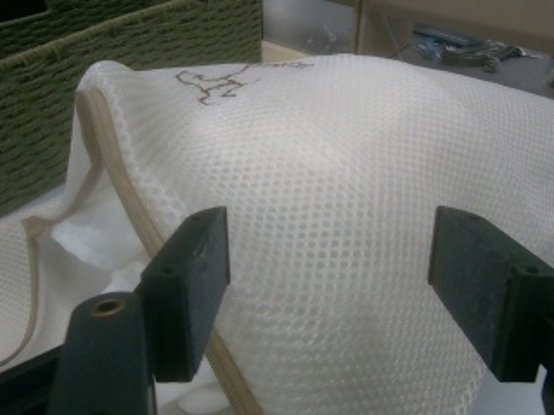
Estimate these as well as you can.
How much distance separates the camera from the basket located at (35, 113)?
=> about 333 mm
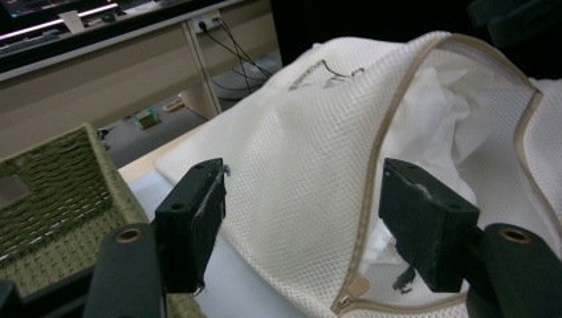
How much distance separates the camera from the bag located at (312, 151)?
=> about 234 mm
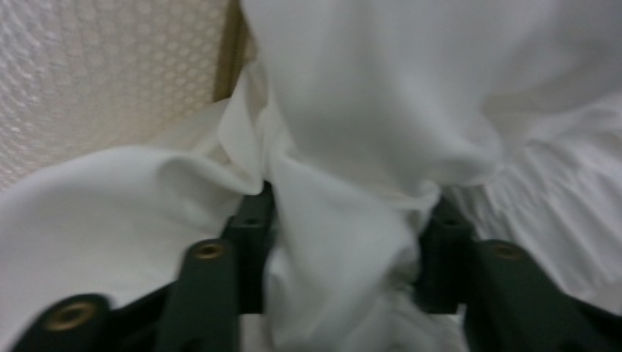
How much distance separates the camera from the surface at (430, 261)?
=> about 76 mm
